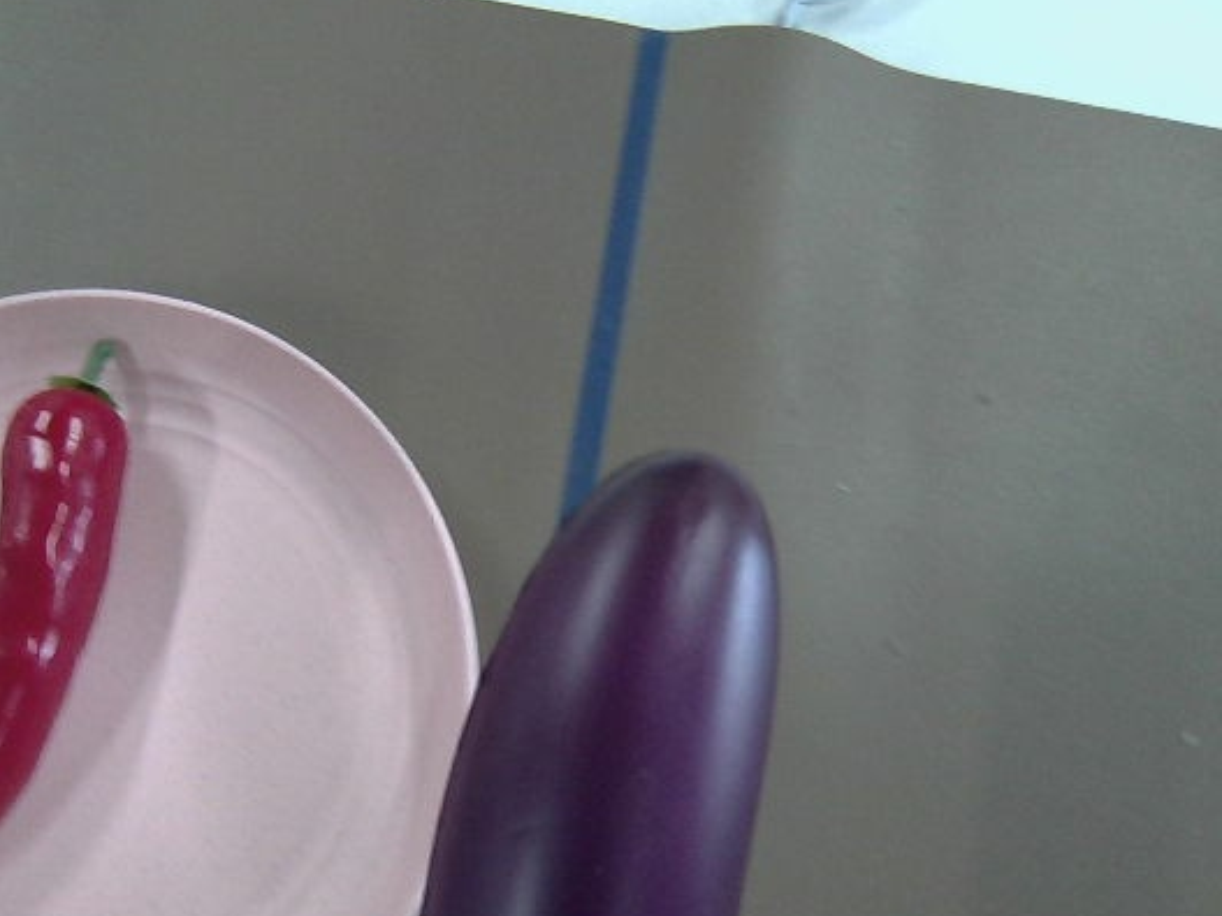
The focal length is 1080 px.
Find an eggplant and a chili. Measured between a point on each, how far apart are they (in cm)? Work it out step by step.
Eggplant: pixel (606, 798), depth ≈ 12.2 cm
Chili: pixel (26, 611), depth ≈ 29.8 cm
Difference across the image ≈ 14.0 cm
Depth difference = 29.8 − 12.2 = 17.6 cm
Distance = √(difference across the image² + depth difference²) = √(14.0² + 17.6²) = 22.5 cm
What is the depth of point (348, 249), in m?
0.357
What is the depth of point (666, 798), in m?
0.123
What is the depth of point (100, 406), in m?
0.312
